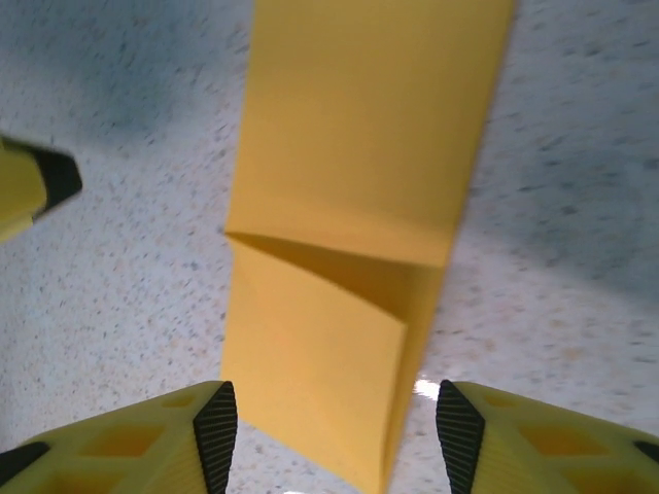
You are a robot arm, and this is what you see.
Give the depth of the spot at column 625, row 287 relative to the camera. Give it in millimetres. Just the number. 116
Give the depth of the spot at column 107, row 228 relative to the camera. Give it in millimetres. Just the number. 232
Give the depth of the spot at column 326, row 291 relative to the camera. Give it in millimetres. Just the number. 165
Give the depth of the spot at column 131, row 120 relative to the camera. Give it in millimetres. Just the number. 209
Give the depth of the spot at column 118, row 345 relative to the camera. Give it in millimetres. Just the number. 243
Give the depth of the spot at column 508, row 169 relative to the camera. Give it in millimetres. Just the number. 127
